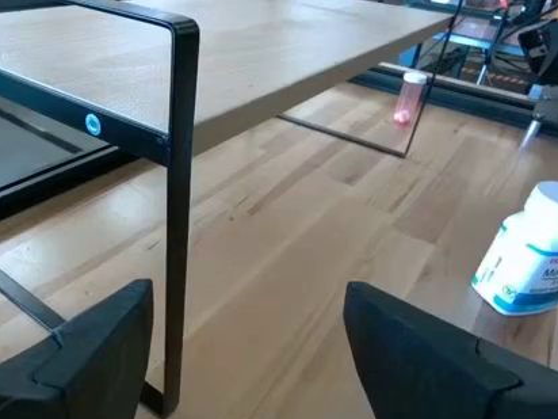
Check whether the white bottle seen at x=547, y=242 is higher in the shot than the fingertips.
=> Yes.
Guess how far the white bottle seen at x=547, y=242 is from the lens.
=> Around 25.7cm.
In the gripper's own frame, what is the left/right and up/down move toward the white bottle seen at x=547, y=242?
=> 18.4cm to the right, 4.1cm down.
